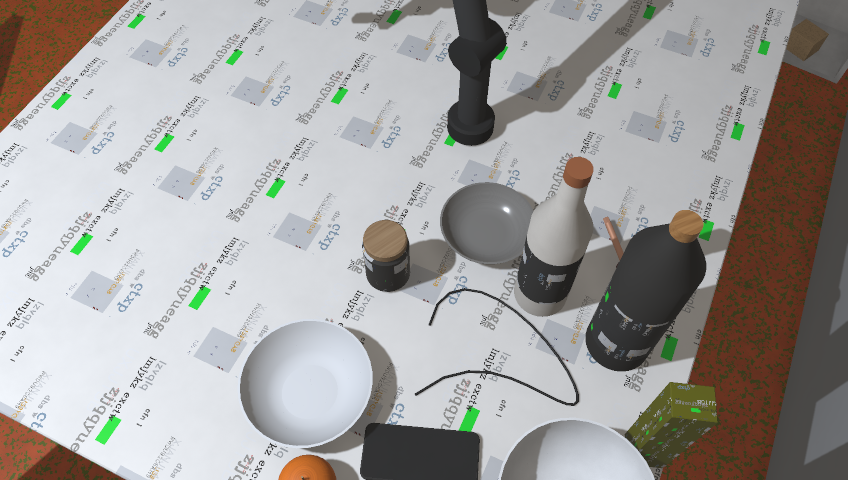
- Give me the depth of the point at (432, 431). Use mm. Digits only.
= 930
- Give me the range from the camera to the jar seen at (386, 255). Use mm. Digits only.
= 952
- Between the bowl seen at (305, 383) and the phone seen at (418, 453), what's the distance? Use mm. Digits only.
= 177
